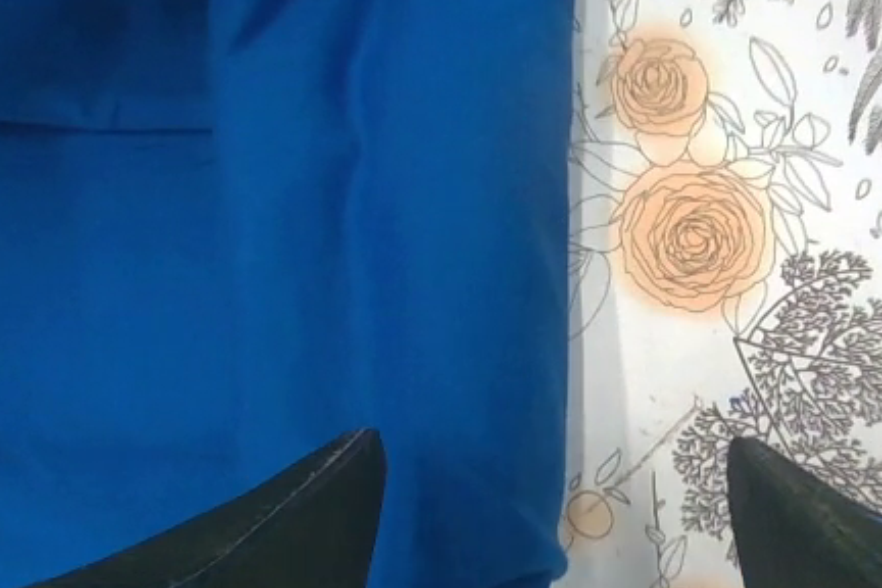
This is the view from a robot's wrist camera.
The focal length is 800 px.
Q: Exercise: find the lateral displacement from the fingertips to the blue cloth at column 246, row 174. Round it.
A: Left: 7 cm
Q: Tool tip moves 10 cm along its heading. Still short of the blue cloth afterwards? Write 1 for yes and 0 for no.
A: 0
